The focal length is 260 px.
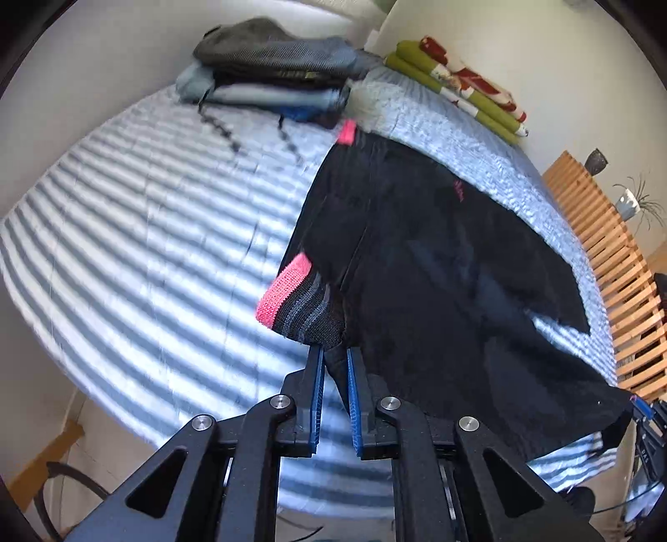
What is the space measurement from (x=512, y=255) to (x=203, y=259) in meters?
0.388

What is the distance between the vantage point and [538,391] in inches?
7.95

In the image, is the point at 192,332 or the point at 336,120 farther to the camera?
the point at 336,120

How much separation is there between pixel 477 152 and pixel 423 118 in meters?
0.167

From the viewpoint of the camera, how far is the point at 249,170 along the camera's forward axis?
0.759 feet

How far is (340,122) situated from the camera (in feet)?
1.123

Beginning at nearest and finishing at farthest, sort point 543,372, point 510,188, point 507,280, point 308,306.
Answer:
point 308,306, point 543,372, point 507,280, point 510,188

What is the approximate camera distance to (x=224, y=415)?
4.94 inches

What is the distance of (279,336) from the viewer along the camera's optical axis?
162mm

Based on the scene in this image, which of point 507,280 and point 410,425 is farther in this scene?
point 507,280

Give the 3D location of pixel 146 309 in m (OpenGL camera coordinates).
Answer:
(-0.127, -0.019, -0.138)

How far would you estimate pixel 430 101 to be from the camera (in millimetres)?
717

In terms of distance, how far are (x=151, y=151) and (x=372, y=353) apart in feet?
1.001

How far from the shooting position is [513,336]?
0.744 ft

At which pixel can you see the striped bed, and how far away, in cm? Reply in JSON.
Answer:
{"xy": [125, 250], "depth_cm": 15.0}

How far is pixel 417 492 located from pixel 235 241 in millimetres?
191

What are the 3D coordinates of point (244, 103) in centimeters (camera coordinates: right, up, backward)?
(-13.3, 26.5, -29.5)

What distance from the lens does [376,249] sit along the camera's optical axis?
22.7 centimetres
